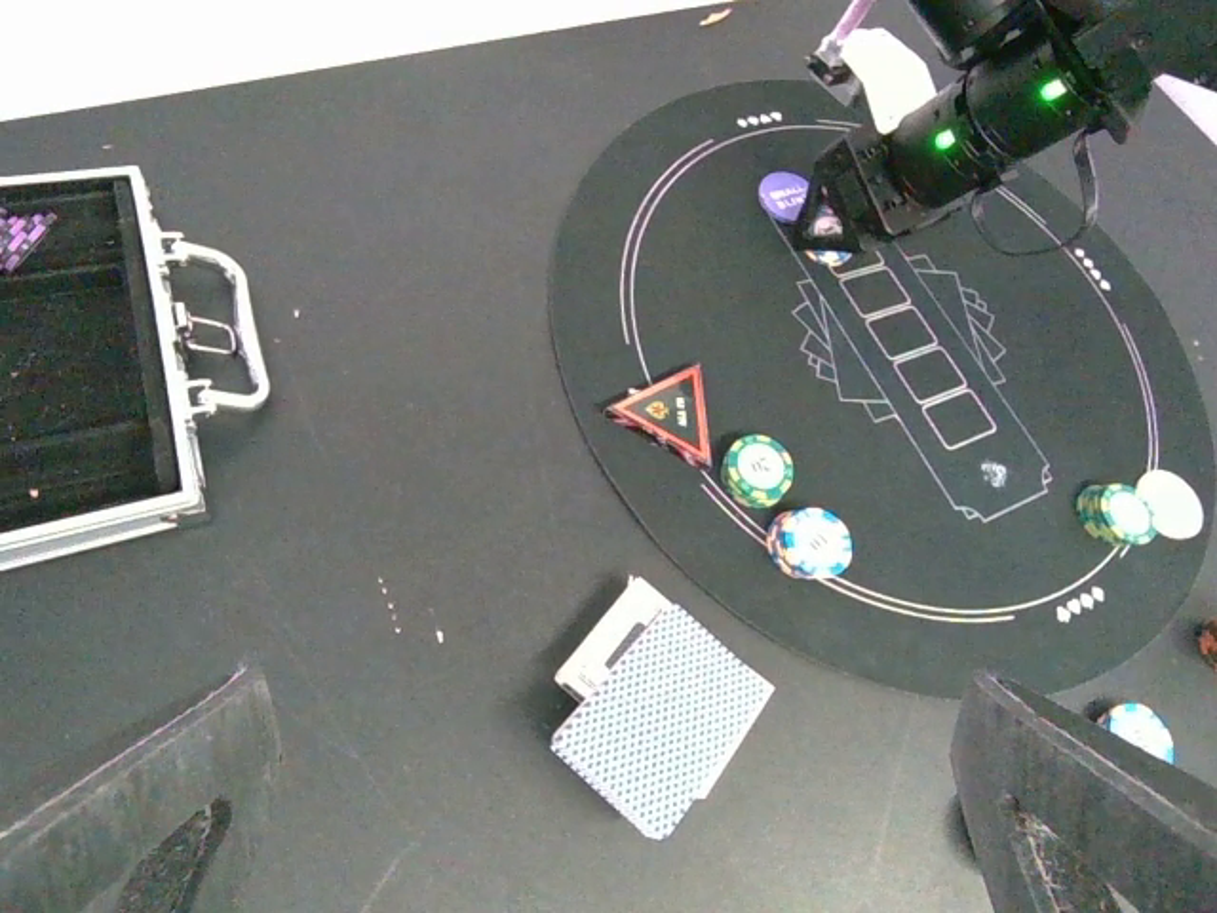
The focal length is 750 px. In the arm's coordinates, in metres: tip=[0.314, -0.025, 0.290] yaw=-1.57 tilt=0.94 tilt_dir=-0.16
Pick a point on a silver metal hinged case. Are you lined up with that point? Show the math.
Silver metal hinged case: at (103, 404)
Going straight down, the gripper lands at: (489, 806)
Gap right in the picture ≈ -0.210 m
Gap up in the picture ≈ 0.180 m
Picture right, in the arm's axes = (cos(yaw), sin(yaw)) = (cos(-1.57), sin(-1.57)) = (0.001, -1.000)
Picture up, in the arm's axes = (-sin(yaw), cos(yaw)) = (1.000, 0.001)
Move = gap right × picture right + gap up × picture up = -0.210 × (0.001, -1.000) + 0.180 × (1.000, 0.001) = (0.180, 0.210) m
New position = tip + move = (0.314, -0.025) + (0.180, 0.210) = (0.494, 0.185) m
Distance to move = √(0.180² + 0.210²) = 0.277 m
Lined up (within 0.02 m)? 0.277 ≥ 0.02, so no
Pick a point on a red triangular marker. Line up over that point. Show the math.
Red triangular marker: at (666, 409)
Going straight down, the gripper lands at: (489, 806)
Gap right in the picture ≈ 0.084 m
Gap up in the picture ≈ 0.212 m
Picture right, in the arm's axes = (cos(yaw), sin(yaw)) = (cos(-1.57), sin(-1.57)) = (0.001, -1.000)
Picture up, in the arm's axes = (-sin(yaw), cos(yaw)) = (1.000, 0.001)
Move = gap right × picture right + gap up × picture up = 0.084 × (0.001, -1.000) + 0.212 × (1.000, 0.001) = (0.212, -0.084) m
New position = tip + move = (0.314, -0.025) + (0.212, -0.084) = (0.526, -0.109) m
Distance to move = √(0.212² + (-0.084)²) = 0.228 m
Lined up already (within 0.02 m)? 0.228 ≥ 0.02, so no
